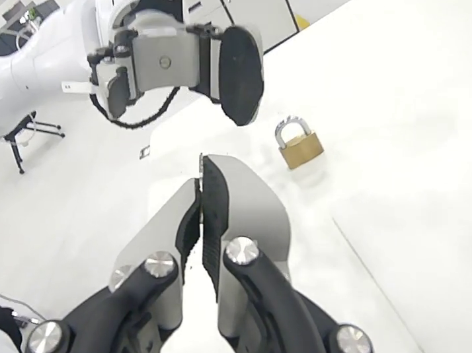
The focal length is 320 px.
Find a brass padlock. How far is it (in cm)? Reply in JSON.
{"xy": [305, 146], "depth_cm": 35.8}
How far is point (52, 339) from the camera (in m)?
0.070
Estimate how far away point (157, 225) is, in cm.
10.4
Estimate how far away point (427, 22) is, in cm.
40.3
